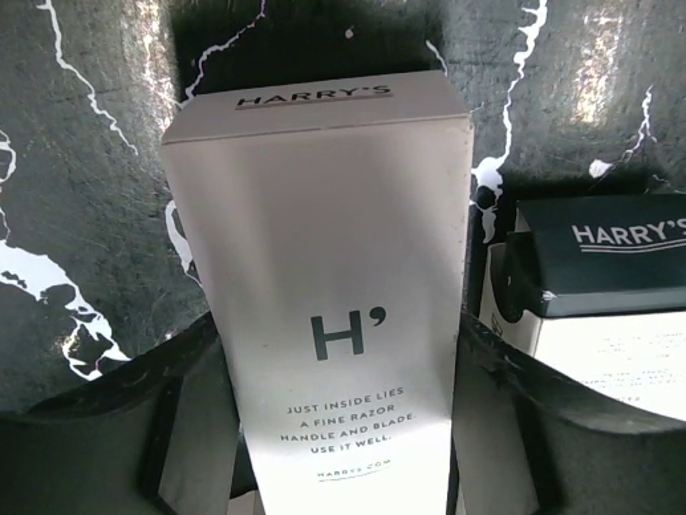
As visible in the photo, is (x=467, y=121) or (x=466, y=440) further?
(x=466, y=440)

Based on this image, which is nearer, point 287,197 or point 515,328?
point 287,197

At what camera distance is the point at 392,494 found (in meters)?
0.144

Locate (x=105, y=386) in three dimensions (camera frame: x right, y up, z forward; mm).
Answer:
(-38, -21, 84)

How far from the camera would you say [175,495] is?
8.3 cm

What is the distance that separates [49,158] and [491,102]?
0.107 metres

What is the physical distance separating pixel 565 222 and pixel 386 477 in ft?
0.268

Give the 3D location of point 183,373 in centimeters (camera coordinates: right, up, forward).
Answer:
(-2.7, -2.0, 9.0)

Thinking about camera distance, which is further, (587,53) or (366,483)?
(366,483)

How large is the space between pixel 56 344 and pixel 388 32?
12.7 cm

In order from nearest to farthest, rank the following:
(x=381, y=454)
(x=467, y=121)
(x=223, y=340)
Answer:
(x=467, y=121) < (x=223, y=340) < (x=381, y=454)

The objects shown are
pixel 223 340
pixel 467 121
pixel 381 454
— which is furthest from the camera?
pixel 381 454

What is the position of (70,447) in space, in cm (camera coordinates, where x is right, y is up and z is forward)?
(-2.7, -1.9, 5.1)

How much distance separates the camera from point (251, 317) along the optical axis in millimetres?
105

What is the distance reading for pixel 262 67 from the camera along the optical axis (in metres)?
0.115

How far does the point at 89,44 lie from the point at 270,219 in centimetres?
5.9

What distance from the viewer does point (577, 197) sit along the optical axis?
5.57 inches

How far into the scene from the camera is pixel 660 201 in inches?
5.18

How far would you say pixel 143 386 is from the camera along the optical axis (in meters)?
0.085

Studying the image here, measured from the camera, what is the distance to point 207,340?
10.9 cm

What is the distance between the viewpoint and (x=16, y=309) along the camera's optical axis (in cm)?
14.6

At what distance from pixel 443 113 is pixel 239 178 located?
36 mm

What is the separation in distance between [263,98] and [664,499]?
0.289 ft
